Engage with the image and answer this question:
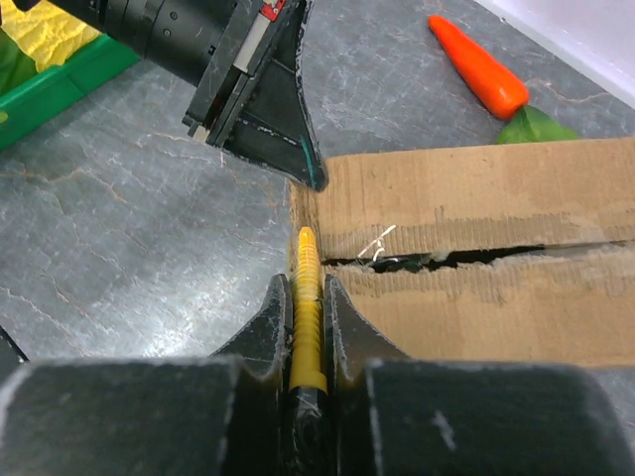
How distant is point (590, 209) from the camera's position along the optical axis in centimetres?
26.1

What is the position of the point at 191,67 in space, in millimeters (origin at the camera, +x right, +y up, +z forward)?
(-68, 93, 211)

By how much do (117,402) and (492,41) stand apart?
23.89 inches

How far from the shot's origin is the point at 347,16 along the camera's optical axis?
0.52 meters

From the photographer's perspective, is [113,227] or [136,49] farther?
[113,227]

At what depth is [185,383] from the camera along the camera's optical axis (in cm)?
3.3

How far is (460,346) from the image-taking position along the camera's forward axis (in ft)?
0.79

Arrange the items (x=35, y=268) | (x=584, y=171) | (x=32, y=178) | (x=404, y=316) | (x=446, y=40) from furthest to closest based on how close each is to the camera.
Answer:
(x=446, y=40) → (x=32, y=178) → (x=35, y=268) → (x=584, y=171) → (x=404, y=316)

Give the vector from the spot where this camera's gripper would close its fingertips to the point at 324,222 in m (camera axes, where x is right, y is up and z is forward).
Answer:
(0.009, 0.029, 0.119)

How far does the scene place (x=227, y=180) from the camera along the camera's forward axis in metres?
0.46

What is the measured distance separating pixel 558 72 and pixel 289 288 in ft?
1.77

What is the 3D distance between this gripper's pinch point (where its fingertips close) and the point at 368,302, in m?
0.11

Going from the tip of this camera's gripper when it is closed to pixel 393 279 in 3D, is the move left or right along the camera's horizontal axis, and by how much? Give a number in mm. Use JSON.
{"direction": "right", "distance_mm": 52}

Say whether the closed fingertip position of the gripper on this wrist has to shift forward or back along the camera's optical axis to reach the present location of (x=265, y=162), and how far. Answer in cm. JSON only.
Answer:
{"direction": "forward", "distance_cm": 10.7}

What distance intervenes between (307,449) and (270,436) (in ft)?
0.07

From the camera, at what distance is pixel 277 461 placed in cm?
7.5

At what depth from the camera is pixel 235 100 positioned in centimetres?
21.5

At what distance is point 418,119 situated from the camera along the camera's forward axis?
47.8cm

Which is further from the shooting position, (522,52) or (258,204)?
(522,52)

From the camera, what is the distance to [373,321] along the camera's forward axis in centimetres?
24.5

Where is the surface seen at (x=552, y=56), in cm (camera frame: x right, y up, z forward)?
(31.1, 24.0, 50.4)

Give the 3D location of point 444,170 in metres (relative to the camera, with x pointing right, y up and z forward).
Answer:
(0.090, 0.048, 0.269)

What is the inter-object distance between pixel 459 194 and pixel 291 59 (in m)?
0.14

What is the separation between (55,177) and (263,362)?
49.7 centimetres

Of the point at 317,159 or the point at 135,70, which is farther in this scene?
the point at 135,70

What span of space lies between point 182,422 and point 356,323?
71 millimetres

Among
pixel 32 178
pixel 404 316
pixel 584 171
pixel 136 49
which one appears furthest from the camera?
pixel 32 178
